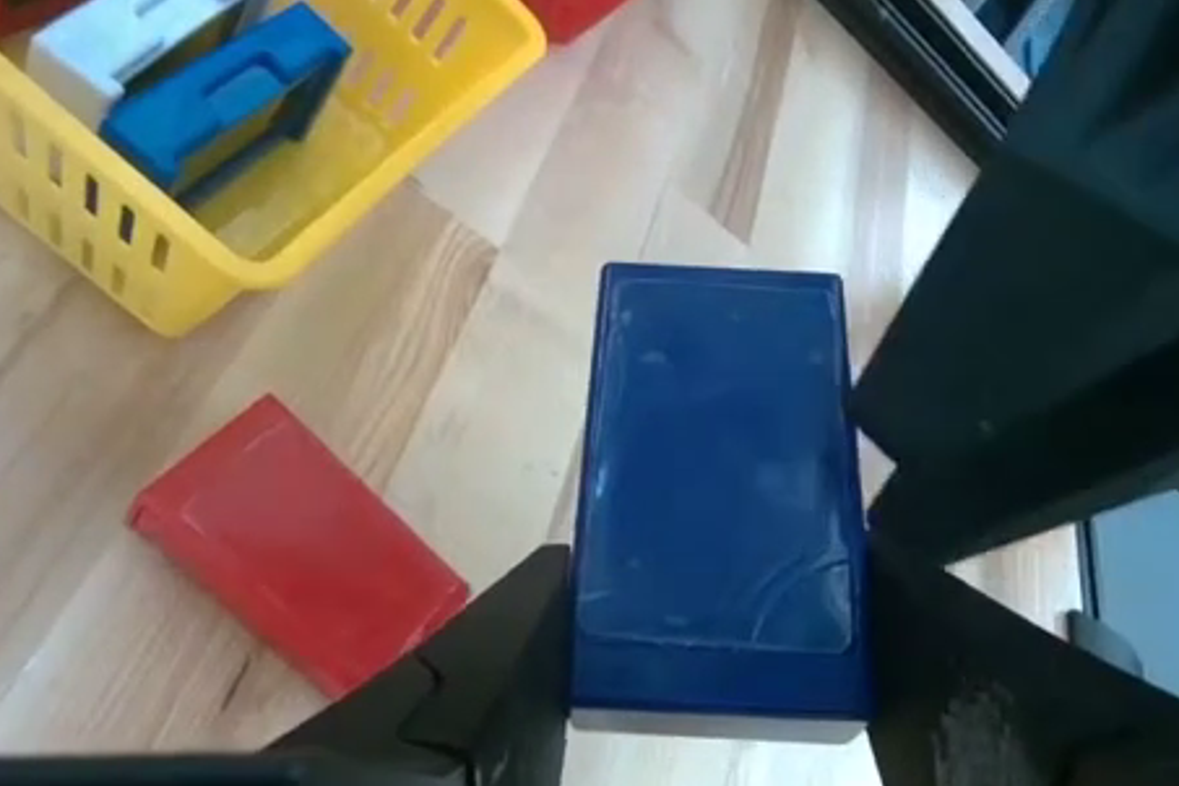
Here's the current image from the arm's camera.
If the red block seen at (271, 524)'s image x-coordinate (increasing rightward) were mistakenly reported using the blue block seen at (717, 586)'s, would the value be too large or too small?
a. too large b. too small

a

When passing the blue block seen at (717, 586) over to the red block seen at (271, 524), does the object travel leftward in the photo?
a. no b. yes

b

